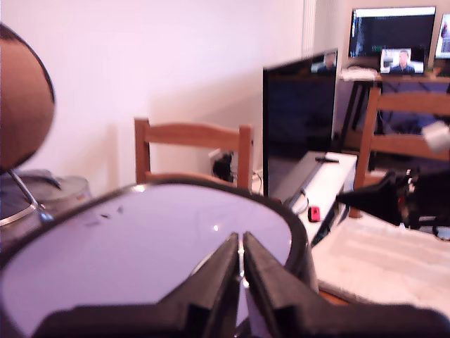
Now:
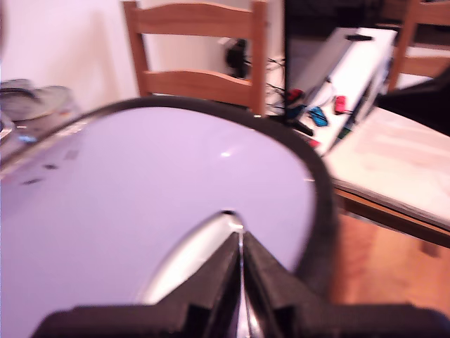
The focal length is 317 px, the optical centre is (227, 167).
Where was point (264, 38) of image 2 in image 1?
[249, 151]
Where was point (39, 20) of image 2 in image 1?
[66, 126]
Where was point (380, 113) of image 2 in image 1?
[349, 221]
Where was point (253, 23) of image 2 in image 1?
[241, 141]
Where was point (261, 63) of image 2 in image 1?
[248, 170]
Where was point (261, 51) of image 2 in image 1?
[247, 162]
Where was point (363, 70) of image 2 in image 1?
[332, 187]
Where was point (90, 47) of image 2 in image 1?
[102, 151]
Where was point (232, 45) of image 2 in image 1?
[220, 158]
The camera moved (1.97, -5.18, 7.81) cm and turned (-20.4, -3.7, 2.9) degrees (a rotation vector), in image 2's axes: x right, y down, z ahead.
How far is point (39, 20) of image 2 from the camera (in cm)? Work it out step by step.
Match in image 1: (66, 126)
Lens distortion: small
Corrected for the turn = (66, 126) rotated by (20.4, 3.7, -2.9) degrees = (70, 13)
Disparity in x = 70 - 39 = 31 px
Pixels from centre = 70 - 227 = -157 px
Depth = (focal length * move right - pixels from centre * move ahead) / disparity = (317 * 1.97 - (-157) * 7.81) / 31 = (624.49 - (-1226.17)) / 31 = 1850.66 / 31 = 59.7 cm
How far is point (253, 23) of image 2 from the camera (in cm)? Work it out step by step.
Match in image 1: (241, 141)
Lens distortion: small
Corrected for the turn = (241, 141) rotated by (20.4, 3.7, -2.9) degrees = (260, 17)
Disparity in x = 260 - 253 = 7 px, too small to triangulate
Depth by eye ~ 56.3 cm
